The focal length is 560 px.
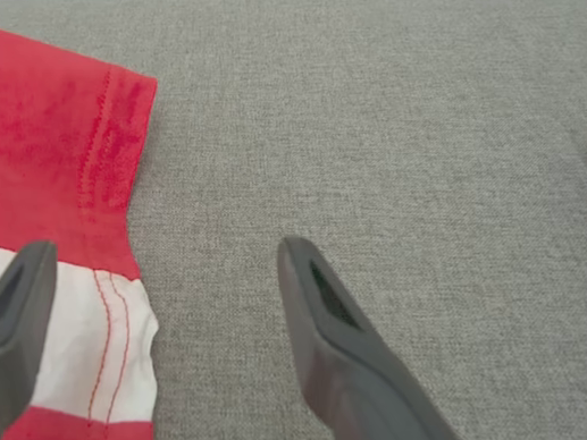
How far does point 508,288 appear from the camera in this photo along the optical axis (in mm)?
185

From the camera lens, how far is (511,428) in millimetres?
158

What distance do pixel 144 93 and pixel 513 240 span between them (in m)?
0.133

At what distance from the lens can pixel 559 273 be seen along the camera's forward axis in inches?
7.50

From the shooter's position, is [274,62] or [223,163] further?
[274,62]

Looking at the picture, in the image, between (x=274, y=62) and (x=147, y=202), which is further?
(x=274, y=62)

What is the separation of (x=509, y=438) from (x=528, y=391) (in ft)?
0.051

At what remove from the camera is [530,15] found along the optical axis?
0.303m

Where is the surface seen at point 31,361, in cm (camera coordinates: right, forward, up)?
(-4.3, 8.4, -2.3)

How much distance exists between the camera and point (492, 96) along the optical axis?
24.8 centimetres

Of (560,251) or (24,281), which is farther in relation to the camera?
(560,251)

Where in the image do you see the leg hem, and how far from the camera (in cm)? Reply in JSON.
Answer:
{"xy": [123, 163], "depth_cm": 18.5}

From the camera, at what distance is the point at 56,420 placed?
4.94 inches

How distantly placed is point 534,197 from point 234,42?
0.479 feet

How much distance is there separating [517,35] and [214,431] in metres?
0.234

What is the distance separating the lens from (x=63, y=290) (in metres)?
0.140

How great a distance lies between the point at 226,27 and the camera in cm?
27.7

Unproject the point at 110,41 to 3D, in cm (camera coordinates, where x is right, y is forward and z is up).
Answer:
(-8.9, 26.3, 8.8)
